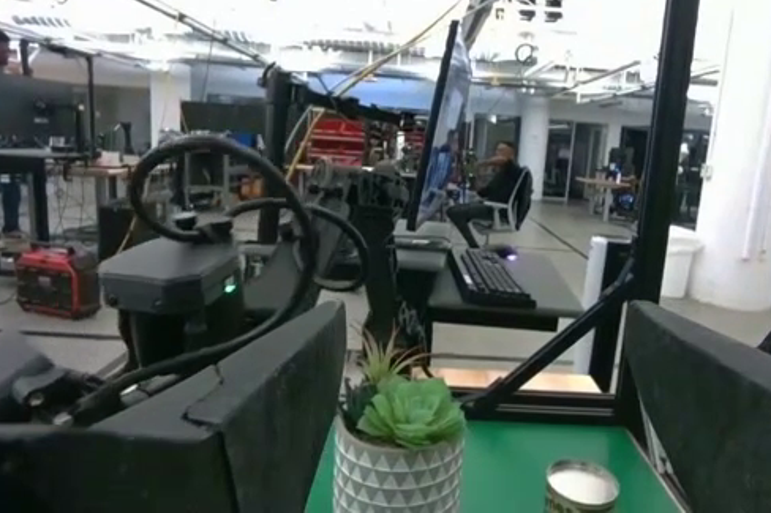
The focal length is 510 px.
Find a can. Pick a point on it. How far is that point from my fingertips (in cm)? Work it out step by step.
Where the fingertips would meet: at (489, 323), depth ≈ 11.0 cm
Can: at (583, 486), depth ≈ 46.7 cm
Ahead = object depth - fingertip depth = 46.7 - 11.0 = 35.7 cm
Right of the fingertips ≈ 12.0 cm
Down from the fingertips ≈ 21.3 cm
Distance = √(ahead² + right² + down²) = √(35.7² + 12.0² + 21.3²) = 43.3 cm
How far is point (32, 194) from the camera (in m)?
3.928
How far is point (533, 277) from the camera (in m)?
1.400
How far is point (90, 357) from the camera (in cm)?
272.0
